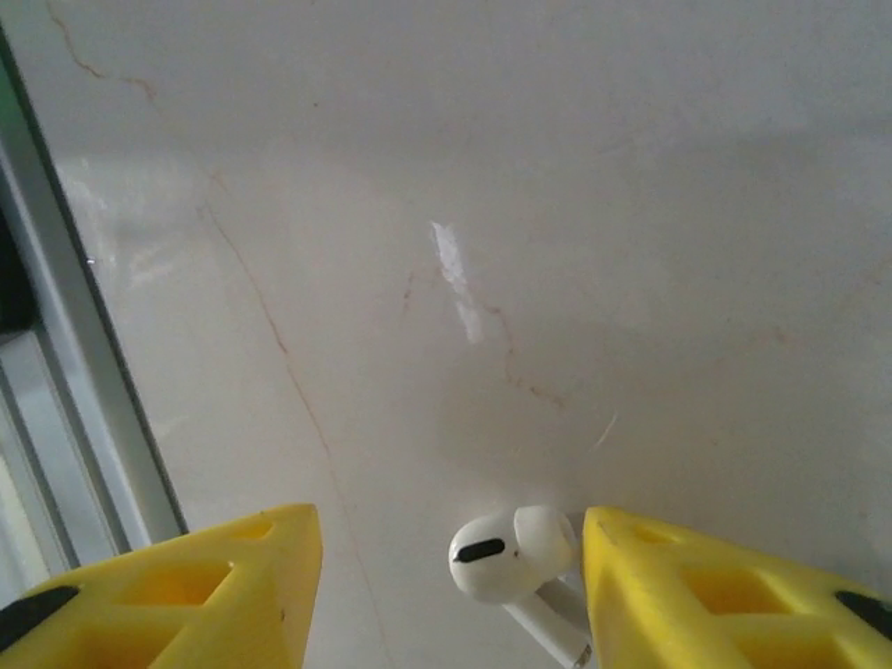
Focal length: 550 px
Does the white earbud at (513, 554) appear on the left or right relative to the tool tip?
Right
